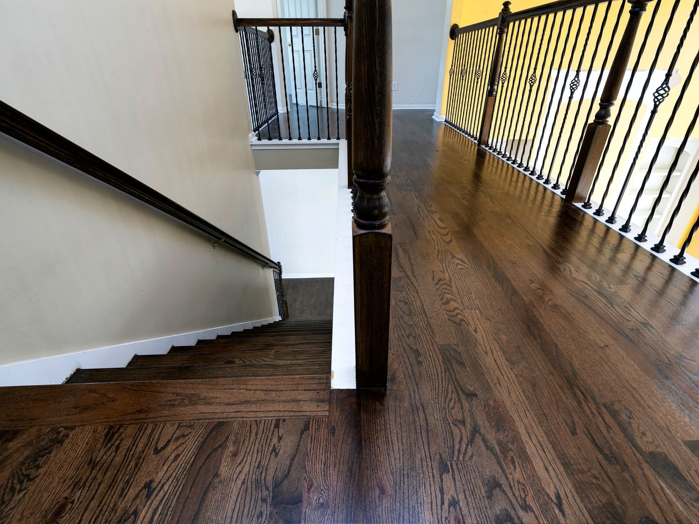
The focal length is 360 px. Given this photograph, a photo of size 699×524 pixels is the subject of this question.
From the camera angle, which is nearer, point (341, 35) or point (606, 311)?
point (606, 311)

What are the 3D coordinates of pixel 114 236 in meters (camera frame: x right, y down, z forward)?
(-0.99, -0.11, 1.54)

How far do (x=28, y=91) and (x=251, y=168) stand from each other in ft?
9.08

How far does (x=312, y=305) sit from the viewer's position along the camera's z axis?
218 inches

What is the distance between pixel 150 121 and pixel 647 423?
2261mm

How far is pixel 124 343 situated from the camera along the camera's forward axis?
162cm

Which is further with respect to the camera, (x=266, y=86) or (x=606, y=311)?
(x=266, y=86)

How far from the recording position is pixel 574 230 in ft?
5.83

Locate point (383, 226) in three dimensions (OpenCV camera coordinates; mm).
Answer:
(76, -80, 800)

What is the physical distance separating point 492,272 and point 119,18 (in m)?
1.95

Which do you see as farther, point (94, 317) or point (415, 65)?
point (415, 65)

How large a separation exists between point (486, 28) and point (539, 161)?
321 cm

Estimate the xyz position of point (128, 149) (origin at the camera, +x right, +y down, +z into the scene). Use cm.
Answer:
(-99, -51, 164)

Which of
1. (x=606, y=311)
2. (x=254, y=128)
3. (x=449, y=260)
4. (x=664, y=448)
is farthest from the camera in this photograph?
(x=254, y=128)

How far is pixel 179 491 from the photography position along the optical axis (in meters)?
0.78

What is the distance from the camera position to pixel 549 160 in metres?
6.09

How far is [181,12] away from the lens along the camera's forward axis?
2.23 meters

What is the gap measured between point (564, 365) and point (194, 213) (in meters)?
2.05

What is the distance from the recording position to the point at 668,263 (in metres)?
1.46

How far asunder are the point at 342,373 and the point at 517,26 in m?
2.93

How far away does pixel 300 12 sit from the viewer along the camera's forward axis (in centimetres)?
527

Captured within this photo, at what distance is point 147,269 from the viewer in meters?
1.77

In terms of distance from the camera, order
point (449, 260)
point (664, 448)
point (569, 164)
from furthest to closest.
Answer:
1. point (569, 164)
2. point (449, 260)
3. point (664, 448)
